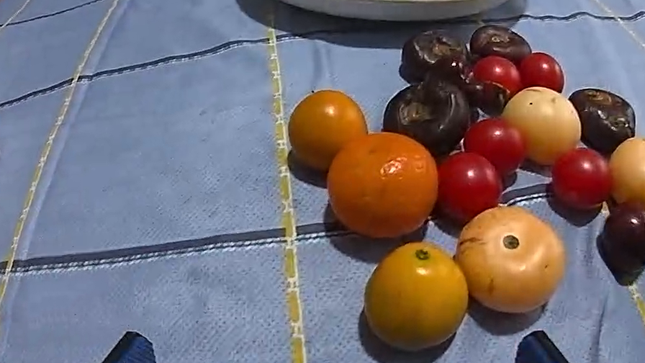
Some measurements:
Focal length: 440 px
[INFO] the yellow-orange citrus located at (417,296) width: 4 centimeters.
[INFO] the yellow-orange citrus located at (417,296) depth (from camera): 14 centimeters.
